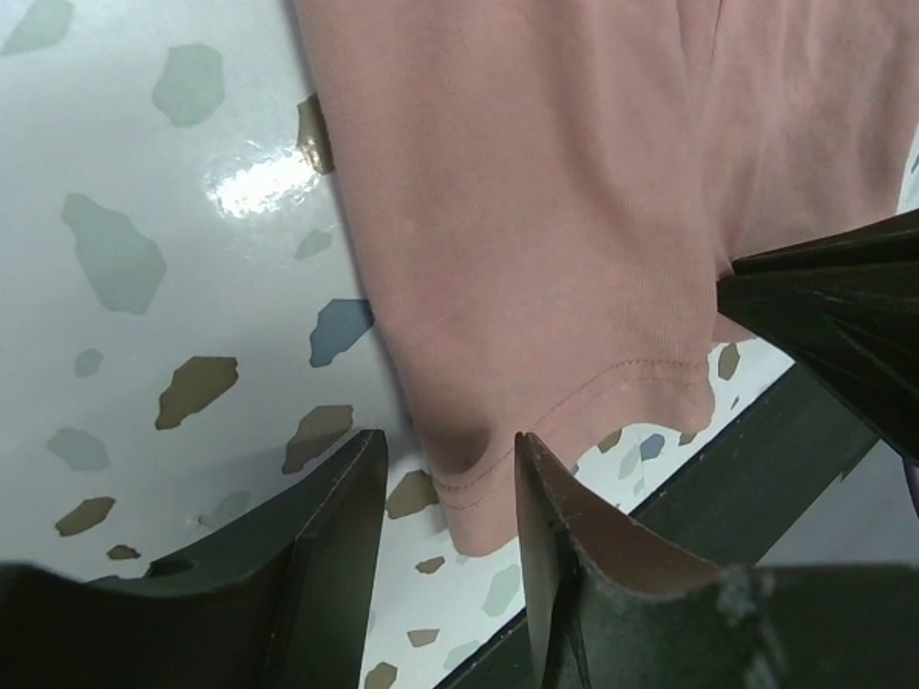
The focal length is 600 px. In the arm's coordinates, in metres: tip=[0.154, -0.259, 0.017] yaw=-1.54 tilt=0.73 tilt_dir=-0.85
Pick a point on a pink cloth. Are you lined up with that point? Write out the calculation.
Pink cloth: at (566, 142)
Going straight down, the gripper lands at: (434, 429)
Offset right in the picture ≈ 0.039 m
Offset up in the picture ≈ 0.068 m
Picture right, in the arm's axes = (cos(yaw), sin(yaw)) = (cos(-1.54), sin(-1.54)) = (0.031, -1.000)
Picture up, in the arm's axes = (-sin(yaw), cos(yaw)) = (1.000, 0.031)
Move = offset right × picture right + offset up × picture up = 0.039 × (0.031, -1.000) + 0.068 × (1.000, 0.031) = (0.069, -0.037) m
Target = tip + move = (0.154, -0.259) + (0.069, -0.037) = (0.223, -0.296) m
Length of the move = √(0.069² + (-0.037)²) = 0.078 m
Lined up (within 0.02 m)? 0.078 ≥ 0.02, so no
